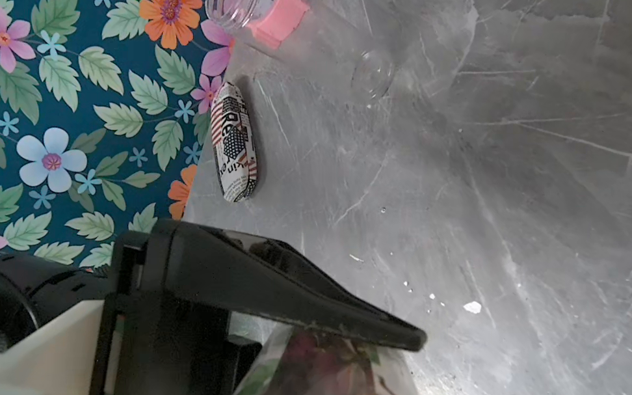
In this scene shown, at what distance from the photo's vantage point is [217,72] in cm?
73.6

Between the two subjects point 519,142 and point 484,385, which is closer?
point 484,385

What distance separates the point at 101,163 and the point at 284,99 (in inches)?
12.56

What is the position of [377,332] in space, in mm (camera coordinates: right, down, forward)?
(19, 39, 133)

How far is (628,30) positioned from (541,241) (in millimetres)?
139

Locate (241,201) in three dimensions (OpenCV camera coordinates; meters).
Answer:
(-0.099, 0.007, 0.582)

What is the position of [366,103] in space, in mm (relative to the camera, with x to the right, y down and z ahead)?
(50, -86, 463)

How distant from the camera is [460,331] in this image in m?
0.34

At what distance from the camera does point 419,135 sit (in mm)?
410

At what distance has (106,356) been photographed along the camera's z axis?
13.9cm

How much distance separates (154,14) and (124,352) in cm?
61.8

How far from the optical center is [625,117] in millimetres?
303

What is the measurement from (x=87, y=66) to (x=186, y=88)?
0.485 feet

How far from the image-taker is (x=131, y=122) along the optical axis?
679mm

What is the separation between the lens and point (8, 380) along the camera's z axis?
0.10 meters

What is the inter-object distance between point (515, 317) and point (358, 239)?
160 mm

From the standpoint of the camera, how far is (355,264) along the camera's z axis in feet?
1.41

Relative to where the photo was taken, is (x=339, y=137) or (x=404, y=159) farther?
(x=339, y=137)

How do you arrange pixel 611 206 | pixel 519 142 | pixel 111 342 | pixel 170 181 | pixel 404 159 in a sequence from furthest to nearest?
pixel 170 181, pixel 404 159, pixel 519 142, pixel 611 206, pixel 111 342

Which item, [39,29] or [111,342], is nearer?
[111,342]

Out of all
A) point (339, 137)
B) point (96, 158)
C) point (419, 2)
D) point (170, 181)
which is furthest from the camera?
point (170, 181)

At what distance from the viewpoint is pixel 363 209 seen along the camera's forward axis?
0.44 meters

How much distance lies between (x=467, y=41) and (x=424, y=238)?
0.16 m
